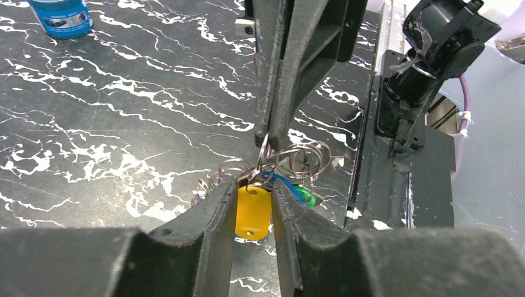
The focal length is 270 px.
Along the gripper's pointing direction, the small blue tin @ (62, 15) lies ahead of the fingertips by 27.8 centimetres.
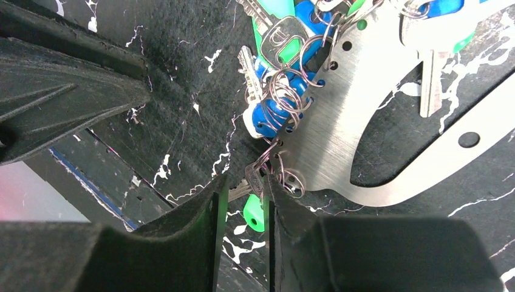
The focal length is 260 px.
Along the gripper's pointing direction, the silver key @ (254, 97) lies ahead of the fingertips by 3.8 centimetres.
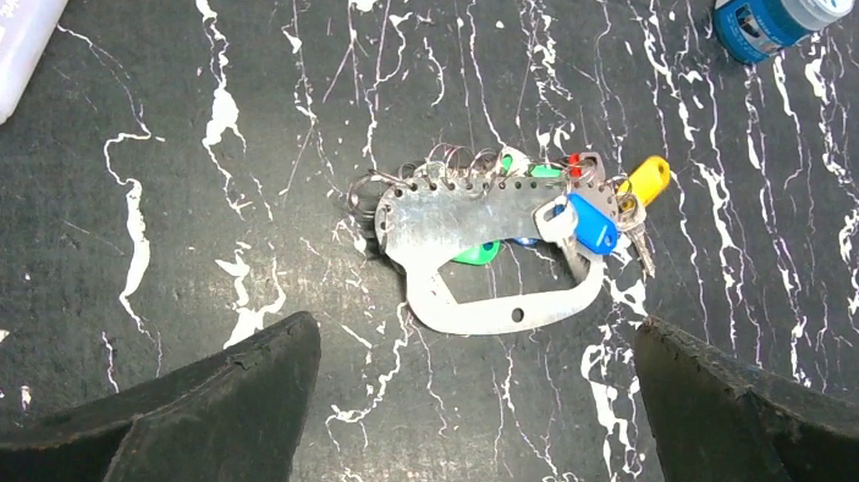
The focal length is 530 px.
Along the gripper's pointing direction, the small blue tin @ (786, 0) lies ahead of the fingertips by 29.2 centimetres.
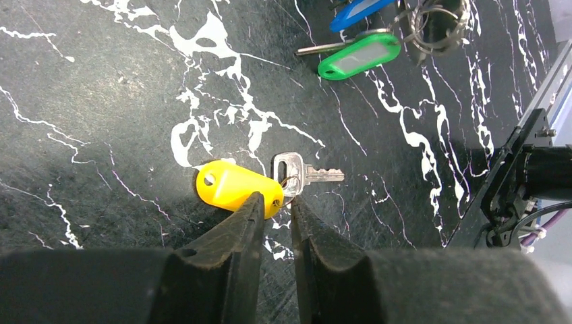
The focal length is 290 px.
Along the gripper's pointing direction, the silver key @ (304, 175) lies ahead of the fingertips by 2.3 centimetres.
